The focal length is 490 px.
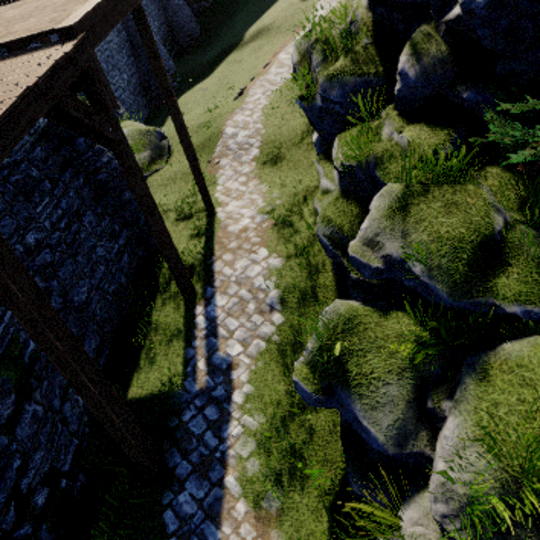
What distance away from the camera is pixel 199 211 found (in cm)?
1381

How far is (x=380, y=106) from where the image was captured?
9.06 metres

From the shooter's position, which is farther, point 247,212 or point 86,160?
point 247,212

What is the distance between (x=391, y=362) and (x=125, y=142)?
5729mm

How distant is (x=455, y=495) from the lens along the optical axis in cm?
495

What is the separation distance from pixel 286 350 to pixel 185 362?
2063 mm

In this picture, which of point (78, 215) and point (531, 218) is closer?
point (531, 218)

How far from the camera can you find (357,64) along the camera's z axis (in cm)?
970

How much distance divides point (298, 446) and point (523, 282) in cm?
420

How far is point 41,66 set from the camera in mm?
6296

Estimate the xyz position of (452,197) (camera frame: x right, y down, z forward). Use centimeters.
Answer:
(251, -102, 687)

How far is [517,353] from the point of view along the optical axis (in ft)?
18.5

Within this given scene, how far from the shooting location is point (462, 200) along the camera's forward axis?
676 centimetres

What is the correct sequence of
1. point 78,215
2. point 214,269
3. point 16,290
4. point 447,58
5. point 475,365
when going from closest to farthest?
point 16,290
point 475,365
point 447,58
point 78,215
point 214,269

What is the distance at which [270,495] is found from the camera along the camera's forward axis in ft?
24.6

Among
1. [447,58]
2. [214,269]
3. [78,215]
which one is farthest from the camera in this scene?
[214,269]

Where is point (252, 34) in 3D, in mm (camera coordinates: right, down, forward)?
(-1091, -13923, 28286)

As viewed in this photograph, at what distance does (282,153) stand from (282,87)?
189 inches

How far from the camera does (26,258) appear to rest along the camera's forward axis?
28.6 feet

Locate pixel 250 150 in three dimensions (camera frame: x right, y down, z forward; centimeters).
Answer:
(-65, -387, 1552)

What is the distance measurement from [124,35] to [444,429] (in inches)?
1027

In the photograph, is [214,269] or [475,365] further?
[214,269]

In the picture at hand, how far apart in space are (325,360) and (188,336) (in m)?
4.17
